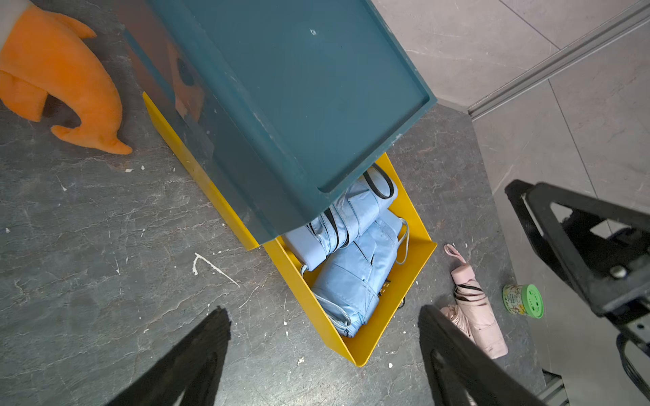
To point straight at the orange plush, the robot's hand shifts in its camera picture up.
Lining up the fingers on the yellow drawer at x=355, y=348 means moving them 32 mm right and 148 mm down.
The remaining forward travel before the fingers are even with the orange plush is 210 mm.
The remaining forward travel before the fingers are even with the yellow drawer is 77 mm.
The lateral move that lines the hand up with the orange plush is 266 mm left.
